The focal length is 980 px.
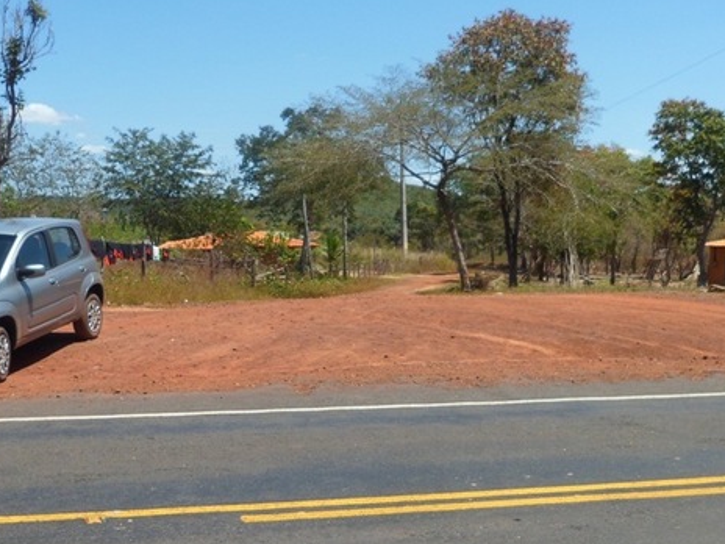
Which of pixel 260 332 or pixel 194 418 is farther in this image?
pixel 260 332

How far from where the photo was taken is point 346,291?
3171cm

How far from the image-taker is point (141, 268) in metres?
24.2

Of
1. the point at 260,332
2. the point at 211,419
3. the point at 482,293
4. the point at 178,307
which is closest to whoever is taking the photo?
the point at 211,419

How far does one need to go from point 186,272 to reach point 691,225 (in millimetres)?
25286

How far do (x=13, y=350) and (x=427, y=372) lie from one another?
5.04 meters

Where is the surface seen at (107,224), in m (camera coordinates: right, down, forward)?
(-9.56, -1.79, 36.23)

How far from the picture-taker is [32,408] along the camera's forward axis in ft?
30.1

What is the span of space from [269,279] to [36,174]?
10.5m

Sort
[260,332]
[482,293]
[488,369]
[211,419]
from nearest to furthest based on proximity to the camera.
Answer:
[211,419]
[488,369]
[260,332]
[482,293]

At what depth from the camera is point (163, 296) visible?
2120 cm

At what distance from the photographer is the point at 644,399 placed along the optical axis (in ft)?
33.7

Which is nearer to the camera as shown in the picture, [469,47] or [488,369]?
[488,369]

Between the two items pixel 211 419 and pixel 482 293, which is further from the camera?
pixel 482 293

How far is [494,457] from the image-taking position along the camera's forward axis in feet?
24.7

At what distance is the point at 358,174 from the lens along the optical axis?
31.2 meters

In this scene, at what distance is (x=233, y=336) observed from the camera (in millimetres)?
14118

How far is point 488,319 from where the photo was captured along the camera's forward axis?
16743mm

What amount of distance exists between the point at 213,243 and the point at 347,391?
73.3 feet

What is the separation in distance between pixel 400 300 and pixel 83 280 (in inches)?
341

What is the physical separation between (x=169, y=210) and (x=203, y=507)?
29.4 metres

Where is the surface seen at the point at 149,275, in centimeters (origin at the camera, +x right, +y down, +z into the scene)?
(-531, 10, 2417)

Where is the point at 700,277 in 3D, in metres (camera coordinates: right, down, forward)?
(11.95, 0.20, 35.52)
